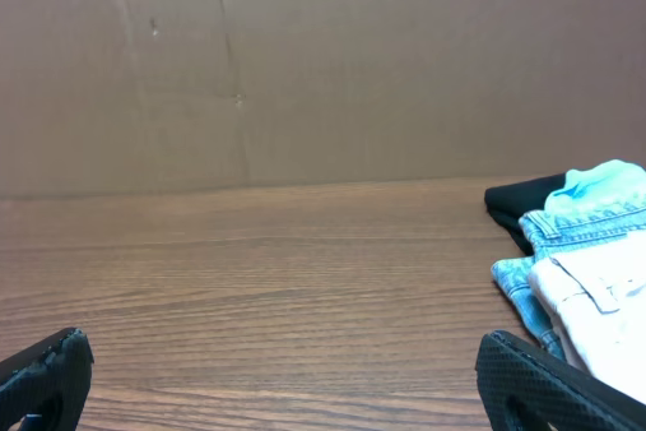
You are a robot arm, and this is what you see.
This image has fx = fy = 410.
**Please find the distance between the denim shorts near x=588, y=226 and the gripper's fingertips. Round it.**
About 0.38 m.

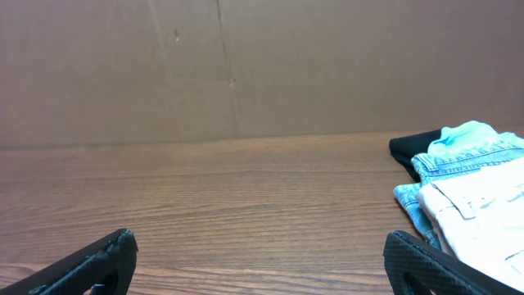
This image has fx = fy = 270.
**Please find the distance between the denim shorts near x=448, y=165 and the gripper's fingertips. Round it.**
About 0.38 m.

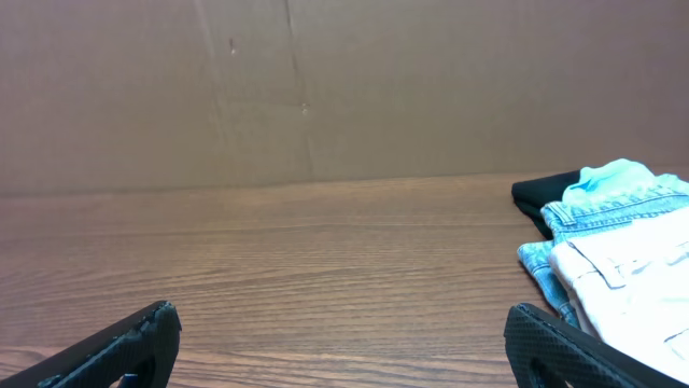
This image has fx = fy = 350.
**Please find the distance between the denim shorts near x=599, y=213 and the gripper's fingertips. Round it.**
About 0.38 m.

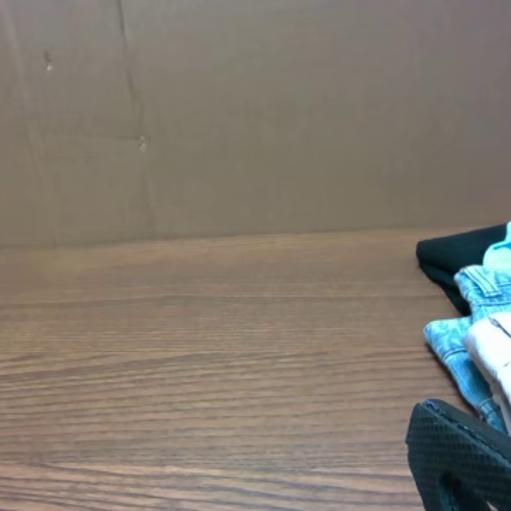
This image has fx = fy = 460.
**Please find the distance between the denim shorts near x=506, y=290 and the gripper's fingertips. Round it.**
About 0.37 m.

